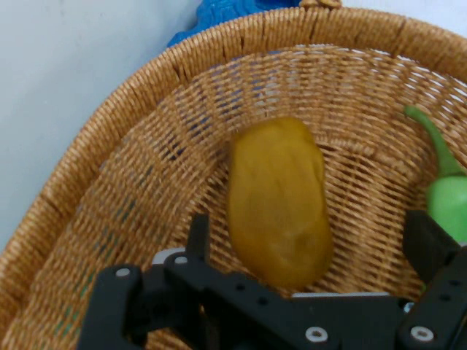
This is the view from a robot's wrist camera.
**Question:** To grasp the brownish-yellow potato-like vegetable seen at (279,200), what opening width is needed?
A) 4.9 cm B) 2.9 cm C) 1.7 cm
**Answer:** A

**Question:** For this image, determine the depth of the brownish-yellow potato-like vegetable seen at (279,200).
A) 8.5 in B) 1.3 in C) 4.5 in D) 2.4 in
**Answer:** A

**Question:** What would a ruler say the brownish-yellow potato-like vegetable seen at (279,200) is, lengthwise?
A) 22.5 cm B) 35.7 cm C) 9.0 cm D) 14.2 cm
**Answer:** C

